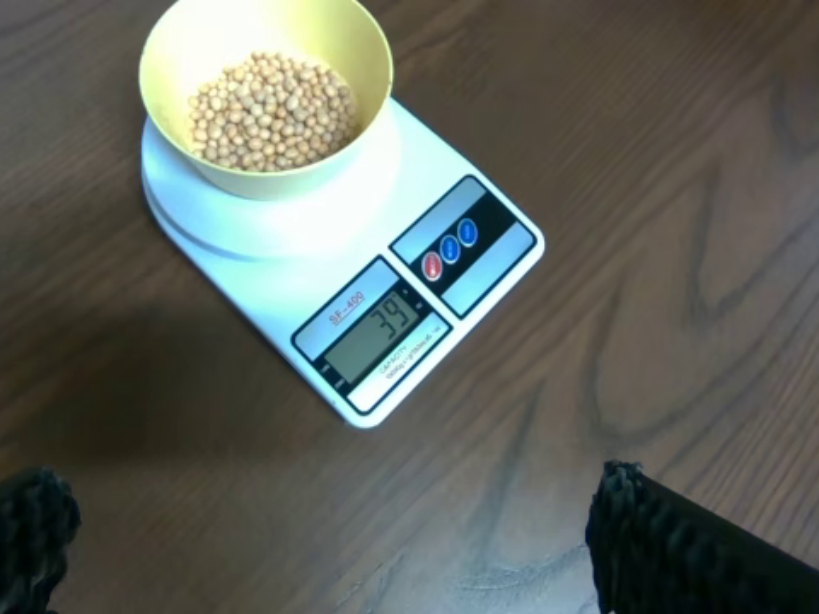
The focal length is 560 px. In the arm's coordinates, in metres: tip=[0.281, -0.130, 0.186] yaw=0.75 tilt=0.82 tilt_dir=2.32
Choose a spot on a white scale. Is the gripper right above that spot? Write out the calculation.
White scale: at (364, 266)
Spot straight below the gripper: (331, 514)
Gap right in the image ~ 0.016 m
Gap up in the image ~ 0.123 m
Image right, in the arm's axes = (cos(yaw), sin(yaw)) = (cos(0.75), sin(0.75)) = (0.732, 0.682)
Image up, in the arm's axes = (-sin(yaw), cos(yaw)) = (-0.682, 0.732)
Move = gap right * image right + gap up * image up = 0.016 * (0.732, 0.682) + 0.123 * (-0.682, 0.732) = (-0.072, 0.101) m
Goal = tip + move = (0.281, -0.130) + (-0.072, 0.101) = (0.209, -0.029) m
Length of the move = sqrt((-0.072)**2 + 0.101**2) = 0.124 m
Lined up (within 0.02 m)? 0.124 >= 0.02, so no
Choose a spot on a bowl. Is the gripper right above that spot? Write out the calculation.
Bowl: at (209, 33)
Spot straight below the gripper: (331, 514)
Gap right in the image ~ -0.068 m
Gap up in the image ~ 0.235 m
Image right, in the arm's axes = (cos(yaw), sin(yaw)) = (cos(0.75), sin(0.75)) = (0.732, 0.682)
Image up, in the arm's axes = (-sin(yaw), cos(yaw)) = (-0.682, 0.732)
Move = gap right * image right + gap up * image up = -0.068 * (0.732, 0.682) + 0.235 * (-0.682, 0.732) = (-0.210, 0.126) m
Goal = tip + move = (0.281, -0.130) + (-0.210, 0.126) = (0.071, -0.004) m
Length of the move = sqrt((-0.210)**2 + 0.126**2) = 0.245 m
Lined up (within 0.02 m)? 0.245 >= 0.02, so no
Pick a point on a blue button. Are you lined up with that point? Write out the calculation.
Blue button: at (466, 229)
Spot straight below the gripper: (331, 514)
Gap right in the image ~ 0.073 m
Gap up in the image ~ 0.148 m
Image right, in the arm's axes = (cos(yaw), sin(yaw)) = (cos(0.75), sin(0.75)) = (0.732, 0.682)
Image up, in the arm's axes = (-sin(yaw), cos(yaw)) = (-0.682, 0.732)
Move = gap right * image right + gap up * image up = 0.073 * (0.732, 0.682) + 0.148 * (-0.682, 0.732) = (-0.048, 0.158) m
Goal = tip + move = (0.281, -0.130) + (-0.048, 0.158) = (0.233, 0.028) m
Length of the move = sqrt((-0.048)**2 + 0.158**2) = 0.165 m
Lined up (within 0.02 m)? 0.165 >= 0.02, so no
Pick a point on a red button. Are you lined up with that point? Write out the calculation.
Red button: at (432, 263)
Spot straight below the gripper: (331, 514)
Gap right in the image ~ 0.053 m
Gap up in the image ~ 0.127 m
Image right, in the arm's axes = (cos(yaw), sin(yaw)) = (cos(0.75), sin(0.75)) = (0.732, 0.682)
Image up, in the arm's axes = (-sin(yaw), cos(yaw)) = (-0.682, 0.732)
Move = gap right * image right + gap up * image up = 0.053 * (0.732, 0.682) + 0.127 * (-0.682, 0.732) = (-0.048, 0.129) m
Goal = tip + move = (0.281, -0.130) + (-0.048, 0.129) = (0.233, -0.001) m
Length of the move = sqrt((-0.048)**2 + 0.129**2) = 0.138 m
Lined up (within 0.02 m)? 0.138 >= 0.02, so no
